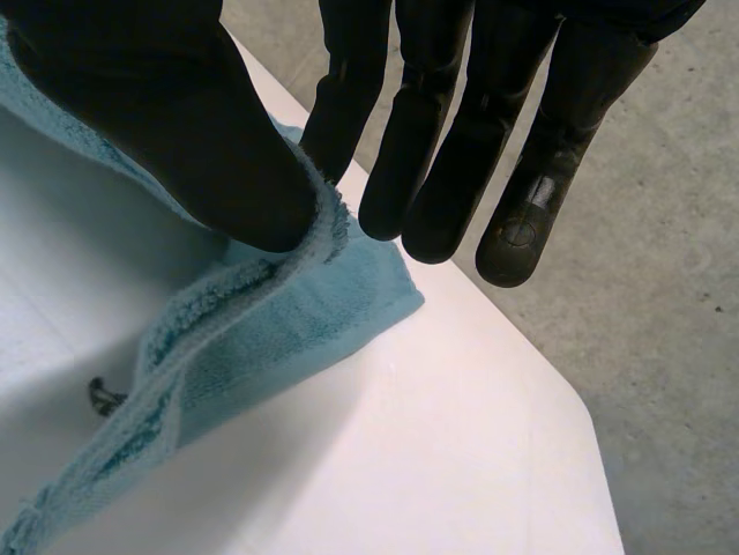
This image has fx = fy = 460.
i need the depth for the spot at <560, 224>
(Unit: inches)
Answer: I'd estimate 24.3 inches.
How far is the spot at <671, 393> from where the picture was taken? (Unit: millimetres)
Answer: 622 millimetres or so.
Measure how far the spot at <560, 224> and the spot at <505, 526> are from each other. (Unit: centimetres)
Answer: Just about 43.4 centimetres.
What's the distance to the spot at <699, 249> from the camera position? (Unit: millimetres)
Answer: Roughly 571 millimetres from the viewpoint.
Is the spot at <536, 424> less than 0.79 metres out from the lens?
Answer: Yes.
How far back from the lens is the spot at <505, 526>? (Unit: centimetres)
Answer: Estimated at 29.4 centimetres.
